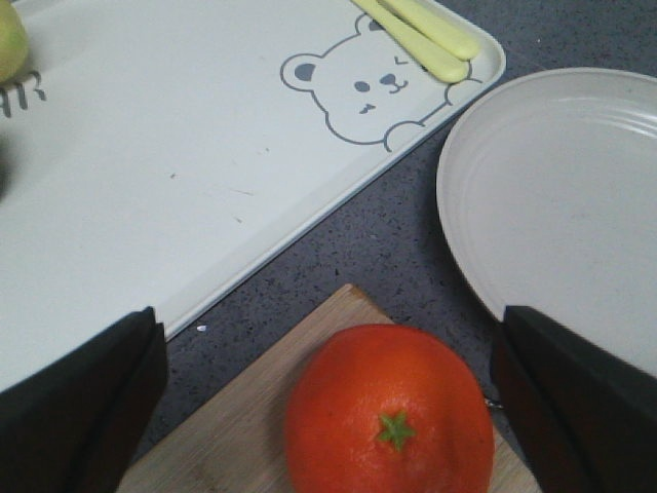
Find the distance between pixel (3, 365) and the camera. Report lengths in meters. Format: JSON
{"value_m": 0.227}
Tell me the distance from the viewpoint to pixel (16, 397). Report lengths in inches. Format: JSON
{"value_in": 3.1}
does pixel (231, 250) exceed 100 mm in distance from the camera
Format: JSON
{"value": true}
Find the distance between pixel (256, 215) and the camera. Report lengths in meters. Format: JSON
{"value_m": 0.272}
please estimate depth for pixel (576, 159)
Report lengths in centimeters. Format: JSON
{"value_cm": 30.0}
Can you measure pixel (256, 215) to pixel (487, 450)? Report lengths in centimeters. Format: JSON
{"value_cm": 16.2}
